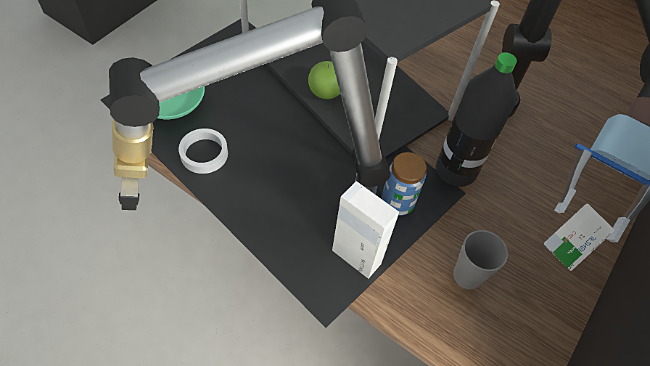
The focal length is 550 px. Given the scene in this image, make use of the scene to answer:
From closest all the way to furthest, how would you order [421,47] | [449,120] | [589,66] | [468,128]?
[421,47], [468,128], [449,120], [589,66]

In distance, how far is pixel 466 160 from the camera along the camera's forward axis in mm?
1042

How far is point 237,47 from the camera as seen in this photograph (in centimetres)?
63.6

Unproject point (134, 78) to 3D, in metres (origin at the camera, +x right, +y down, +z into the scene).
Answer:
(-0.217, -0.119, 0.627)

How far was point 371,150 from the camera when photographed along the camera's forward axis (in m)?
0.885

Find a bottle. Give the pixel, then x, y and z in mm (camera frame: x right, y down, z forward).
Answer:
[478,123], at (266, -104, 954)

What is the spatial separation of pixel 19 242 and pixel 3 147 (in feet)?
1.449

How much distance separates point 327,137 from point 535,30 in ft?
1.486

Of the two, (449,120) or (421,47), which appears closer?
(421,47)

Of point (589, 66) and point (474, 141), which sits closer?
point (474, 141)

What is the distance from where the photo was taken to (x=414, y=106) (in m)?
1.210

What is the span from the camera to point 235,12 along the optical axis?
103.32 inches

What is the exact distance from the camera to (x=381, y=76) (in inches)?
49.31

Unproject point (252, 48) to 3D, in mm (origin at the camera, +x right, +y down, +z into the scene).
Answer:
(-84, -156, 637)

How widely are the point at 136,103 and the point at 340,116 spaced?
61.3 cm

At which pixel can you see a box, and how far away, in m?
(363, 229), 0.881 m

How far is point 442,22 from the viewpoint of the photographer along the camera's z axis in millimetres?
918

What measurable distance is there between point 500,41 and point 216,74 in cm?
93.9

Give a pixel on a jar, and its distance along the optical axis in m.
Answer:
(405,182), 0.975 m

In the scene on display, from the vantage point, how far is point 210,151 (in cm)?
112.8
